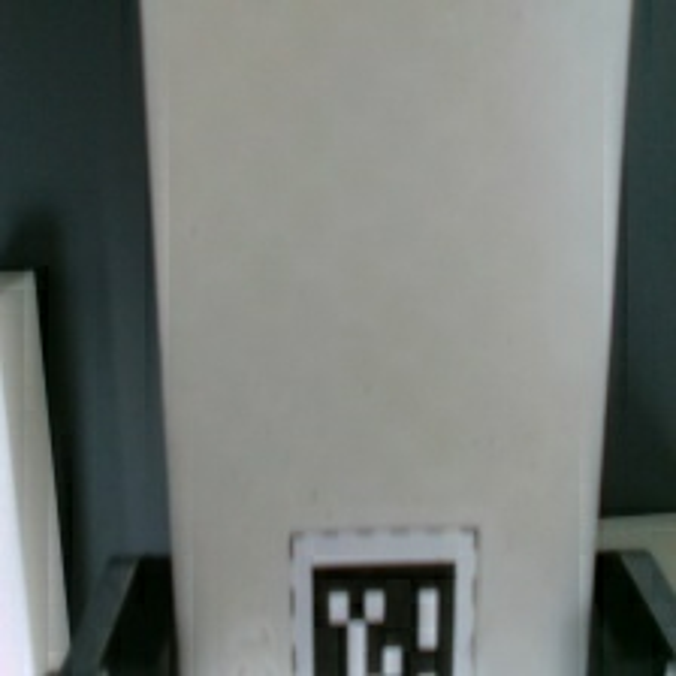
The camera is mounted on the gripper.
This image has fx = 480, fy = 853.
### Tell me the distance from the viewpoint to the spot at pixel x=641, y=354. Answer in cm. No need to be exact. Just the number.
24

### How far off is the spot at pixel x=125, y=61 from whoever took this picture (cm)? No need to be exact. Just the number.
22

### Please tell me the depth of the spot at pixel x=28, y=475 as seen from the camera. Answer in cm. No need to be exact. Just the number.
23

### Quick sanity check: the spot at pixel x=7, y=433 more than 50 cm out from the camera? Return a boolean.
False

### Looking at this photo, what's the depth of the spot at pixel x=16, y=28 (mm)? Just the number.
213

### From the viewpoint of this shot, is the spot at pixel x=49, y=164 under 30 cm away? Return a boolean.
True

